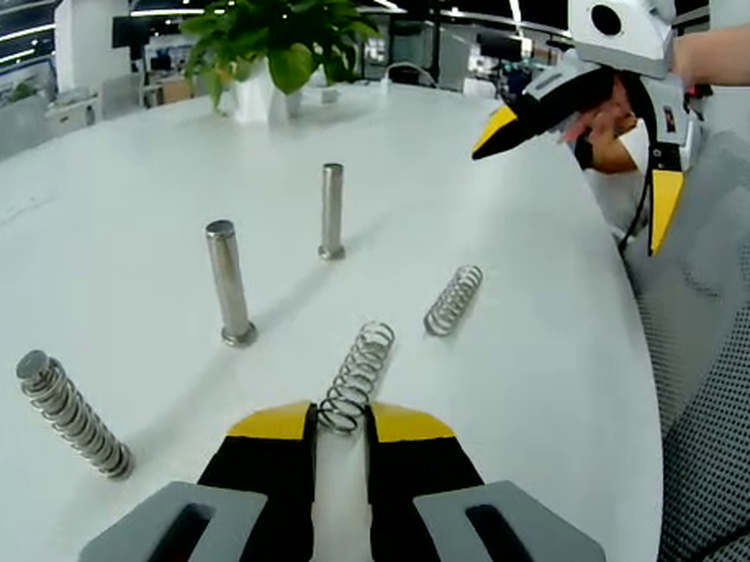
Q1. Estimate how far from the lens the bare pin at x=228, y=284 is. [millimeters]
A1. I'd estimate 136 millimeters.

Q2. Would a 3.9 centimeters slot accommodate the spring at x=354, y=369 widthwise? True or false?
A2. True

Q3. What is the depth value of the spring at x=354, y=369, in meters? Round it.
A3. Its depth is about 0.14 meters.

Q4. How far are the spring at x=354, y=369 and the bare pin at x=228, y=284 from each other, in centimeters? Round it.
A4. It's about 6 centimeters.

